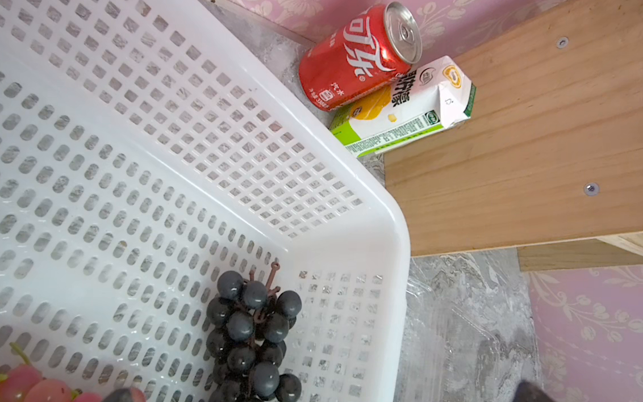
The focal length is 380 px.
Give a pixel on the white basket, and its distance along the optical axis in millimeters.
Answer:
[139, 146], 269 millimeters

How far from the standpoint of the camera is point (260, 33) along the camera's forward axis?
0.37m

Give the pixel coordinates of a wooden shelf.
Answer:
[639, 87]

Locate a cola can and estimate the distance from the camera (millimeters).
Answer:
(359, 55), 333 millimeters

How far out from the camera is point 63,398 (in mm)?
184

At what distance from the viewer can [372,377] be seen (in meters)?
0.25

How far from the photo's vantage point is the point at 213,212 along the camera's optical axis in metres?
0.30

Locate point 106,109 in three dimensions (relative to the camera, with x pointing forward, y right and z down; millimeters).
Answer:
(251, -141, -57)

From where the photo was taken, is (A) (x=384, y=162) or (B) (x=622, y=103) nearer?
(B) (x=622, y=103)

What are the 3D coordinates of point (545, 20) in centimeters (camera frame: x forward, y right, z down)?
(35.2, 21.1, -16.0)

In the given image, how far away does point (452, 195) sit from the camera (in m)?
0.40

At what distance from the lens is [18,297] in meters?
0.21

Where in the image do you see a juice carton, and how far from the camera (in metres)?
(403, 111), 0.351 metres

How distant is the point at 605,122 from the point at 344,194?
22.2 cm

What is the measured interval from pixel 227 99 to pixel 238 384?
17.1 cm

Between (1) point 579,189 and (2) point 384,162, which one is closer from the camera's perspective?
(1) point 579,189

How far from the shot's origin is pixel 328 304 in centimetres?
30.2

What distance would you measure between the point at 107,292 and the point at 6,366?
2.19 inches

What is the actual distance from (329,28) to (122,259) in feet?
1.03

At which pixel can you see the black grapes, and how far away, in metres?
(249, 382), 0.260 metres

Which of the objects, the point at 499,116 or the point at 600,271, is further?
the point at 600,271

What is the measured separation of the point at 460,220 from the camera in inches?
15.36
